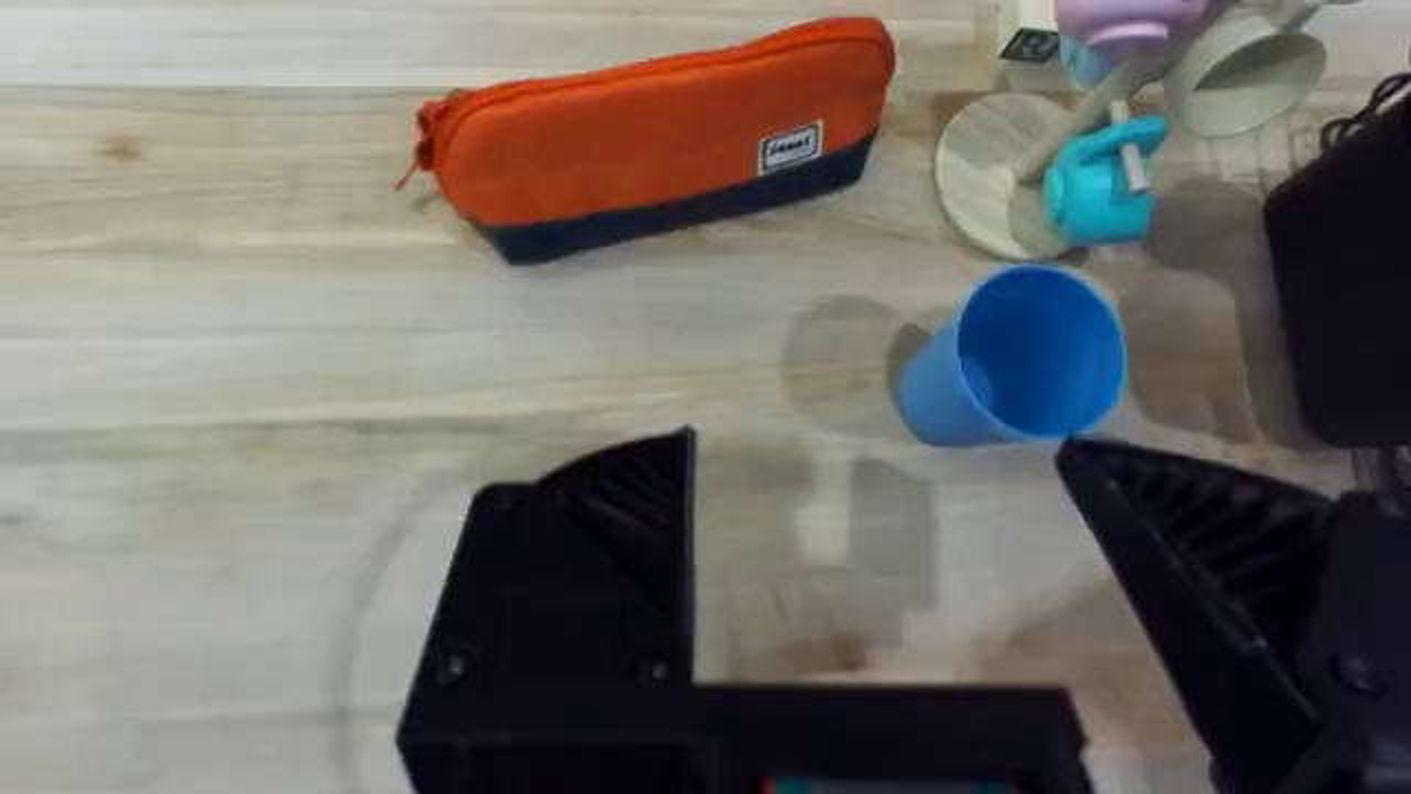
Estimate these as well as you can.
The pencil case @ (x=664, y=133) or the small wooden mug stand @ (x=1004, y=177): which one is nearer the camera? the pencil case
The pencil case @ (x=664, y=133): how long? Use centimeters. 23.4 cm
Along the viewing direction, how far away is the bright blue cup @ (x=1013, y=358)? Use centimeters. 40.8 cm
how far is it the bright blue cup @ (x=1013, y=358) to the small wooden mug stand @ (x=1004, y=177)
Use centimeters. 11.8 cm
